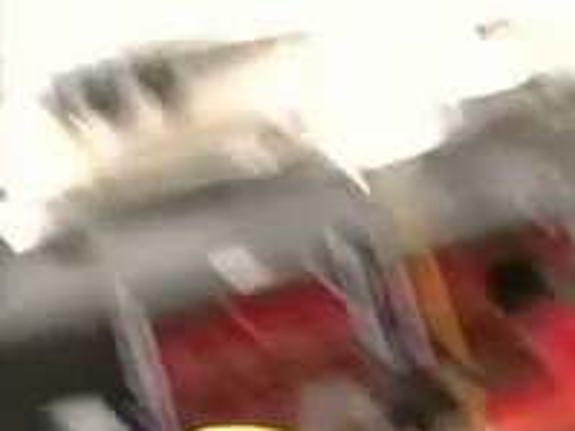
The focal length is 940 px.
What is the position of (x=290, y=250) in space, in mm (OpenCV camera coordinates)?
(-5, 159, 4211)

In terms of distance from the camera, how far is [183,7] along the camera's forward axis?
396.0cm

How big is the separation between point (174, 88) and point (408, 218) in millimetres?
1156

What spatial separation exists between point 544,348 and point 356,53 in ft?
5.88

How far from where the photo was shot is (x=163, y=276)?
13.536 ft

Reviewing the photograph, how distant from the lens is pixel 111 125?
13.414ft

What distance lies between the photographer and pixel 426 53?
4256 mm

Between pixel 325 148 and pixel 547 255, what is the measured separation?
101.9 cm

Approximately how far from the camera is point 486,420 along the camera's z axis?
2.77m

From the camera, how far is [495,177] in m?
4.20

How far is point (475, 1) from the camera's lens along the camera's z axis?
4.25m

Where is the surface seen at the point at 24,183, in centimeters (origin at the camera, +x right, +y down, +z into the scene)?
(-114.9, -14.4, 399.6)

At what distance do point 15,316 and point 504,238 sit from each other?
2105 millimetres

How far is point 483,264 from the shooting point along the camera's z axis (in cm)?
414.4

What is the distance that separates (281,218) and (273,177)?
18.6 centimetres

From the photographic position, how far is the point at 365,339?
4.15 m

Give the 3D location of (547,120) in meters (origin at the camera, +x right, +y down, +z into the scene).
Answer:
(1.046, -0.377, 4.207)

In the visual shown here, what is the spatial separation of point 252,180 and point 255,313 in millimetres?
593
